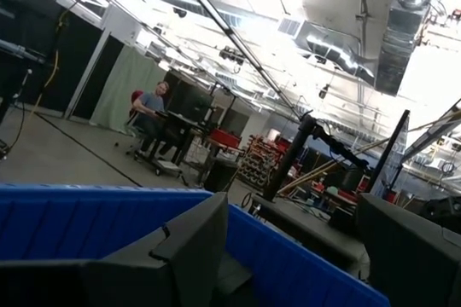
Quick check: fingertips to the bin seen at (60, 222), along the approach axis, how far?
A. 31 cm
B. 16 cm
C. 117 cm
D. 60 cm
B

If I want the fingers aimed exactly at the bin seen at (60, 222), how do I shift them without going forward?
A. right: 24 cm, up: 12 cm
B. left: 24 cm, down: 12 cm
C. right: 24 cm, down: 12 cm
D. left: 24 cm, up: 12 cm
B

